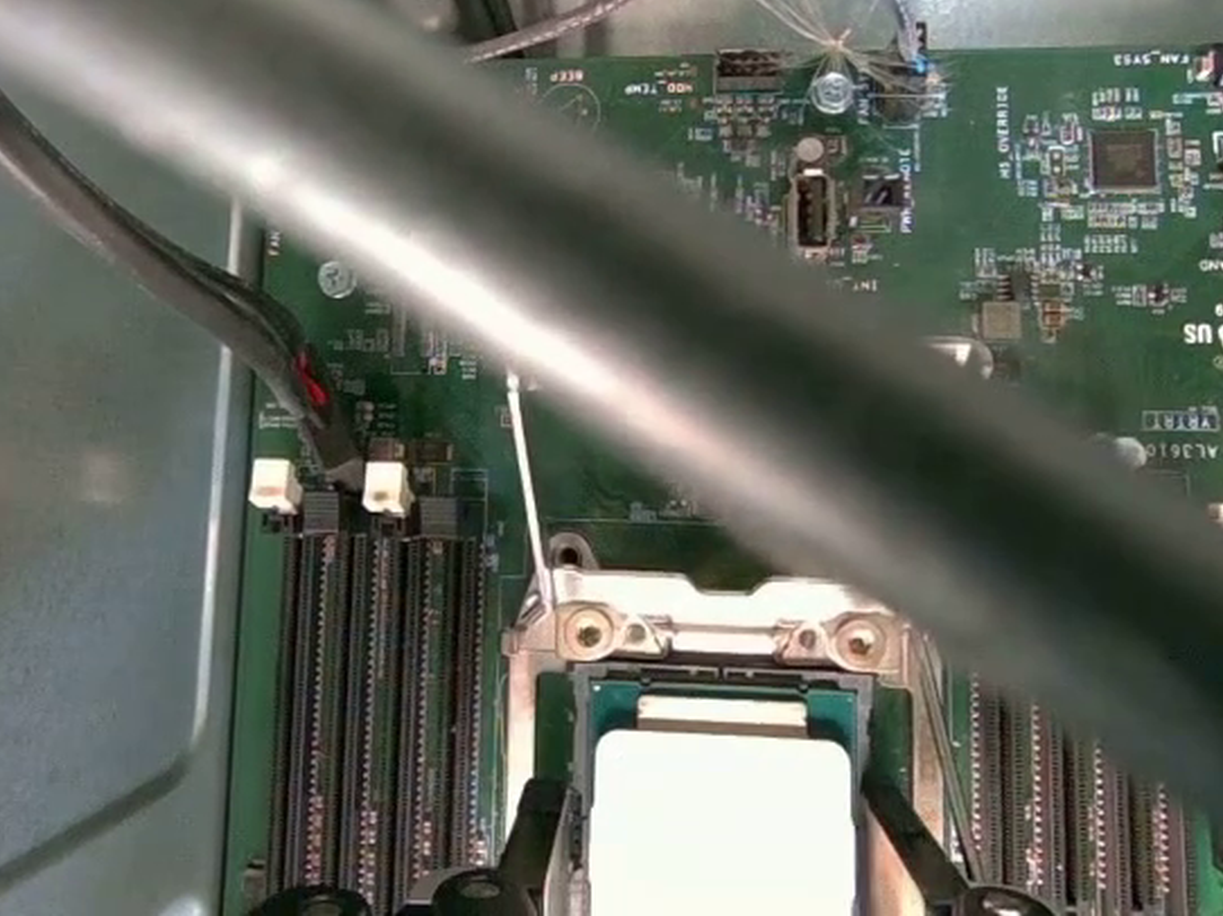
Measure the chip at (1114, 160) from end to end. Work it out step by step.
Physical span ≈ 1.1 cm
Opposite edges: (1090, 160), (1156, 160)
Span in pixels = 1156 − 1090 = 66 px
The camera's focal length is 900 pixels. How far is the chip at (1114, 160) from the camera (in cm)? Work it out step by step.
Depth = focal length × physical span ÷ span in pixels = 900 × 1.1 ÷ 66 = 15.0 cm
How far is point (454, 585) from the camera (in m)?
0.161
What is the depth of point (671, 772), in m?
0.147
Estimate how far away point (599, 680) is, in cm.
15.3
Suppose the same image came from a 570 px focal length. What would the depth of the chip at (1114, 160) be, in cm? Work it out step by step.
Depth = focal length × physical span ÷ span in pixels = 570 × 1.1 ÷ 66 = 9.5 cm
